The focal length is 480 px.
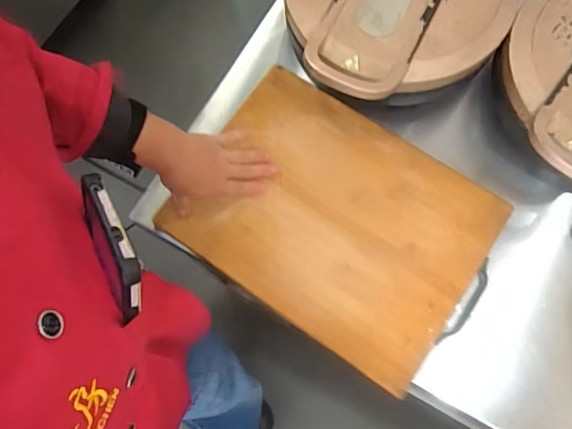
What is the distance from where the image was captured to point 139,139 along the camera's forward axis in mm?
519

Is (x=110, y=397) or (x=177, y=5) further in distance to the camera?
(x=177, y=5)

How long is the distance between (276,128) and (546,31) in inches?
15.10

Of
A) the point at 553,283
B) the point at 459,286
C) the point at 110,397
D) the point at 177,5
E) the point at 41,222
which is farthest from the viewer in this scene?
the point at 177,5

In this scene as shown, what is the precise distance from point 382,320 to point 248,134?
308 mm

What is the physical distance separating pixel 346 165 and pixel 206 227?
0.215 m

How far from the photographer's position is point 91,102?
0.462 m

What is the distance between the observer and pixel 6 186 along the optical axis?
0.236 metres

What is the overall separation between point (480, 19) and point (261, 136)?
0.333 m

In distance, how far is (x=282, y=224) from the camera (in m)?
0.651

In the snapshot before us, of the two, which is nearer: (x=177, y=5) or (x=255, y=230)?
(x=255, y=230)

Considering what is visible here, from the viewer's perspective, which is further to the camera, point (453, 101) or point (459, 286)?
point (453, 101)

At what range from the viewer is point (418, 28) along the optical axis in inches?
24.77

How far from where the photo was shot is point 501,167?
2.336ft

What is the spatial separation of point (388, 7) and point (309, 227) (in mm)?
311

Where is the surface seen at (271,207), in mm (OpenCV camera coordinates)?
(-20, -10, 655)

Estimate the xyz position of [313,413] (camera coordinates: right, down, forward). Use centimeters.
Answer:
(8.1, 59.0, 141.0)

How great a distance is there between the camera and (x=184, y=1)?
2.071 meters

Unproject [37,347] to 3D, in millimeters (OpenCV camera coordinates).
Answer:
(-118, 63, 226)

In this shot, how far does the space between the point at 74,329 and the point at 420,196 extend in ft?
1.677

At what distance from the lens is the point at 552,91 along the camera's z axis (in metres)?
0.606

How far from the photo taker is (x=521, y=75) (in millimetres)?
625

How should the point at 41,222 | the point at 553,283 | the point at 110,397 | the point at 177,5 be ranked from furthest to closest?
the point at 177,5 > the point at 553,283 > the point at 110,397 > the point at 41,222
